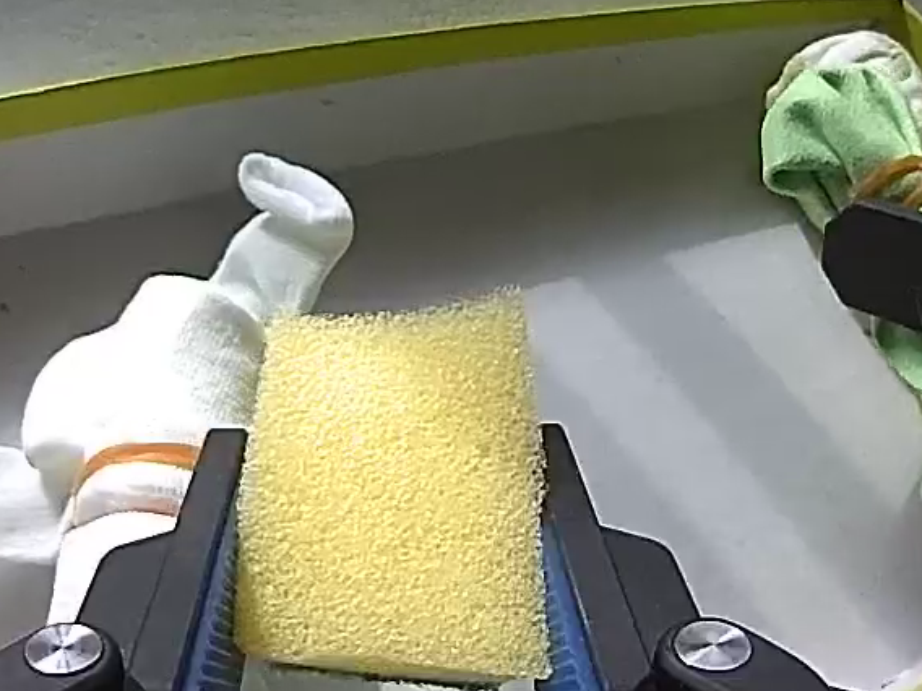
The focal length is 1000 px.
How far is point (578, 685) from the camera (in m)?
0.076
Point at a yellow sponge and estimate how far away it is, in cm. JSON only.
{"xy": [395, 446], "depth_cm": 10.6}
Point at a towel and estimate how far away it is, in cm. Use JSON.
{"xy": [854, 103], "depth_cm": 16.5}
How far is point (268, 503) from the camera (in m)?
0.102
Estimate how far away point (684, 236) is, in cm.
21.6
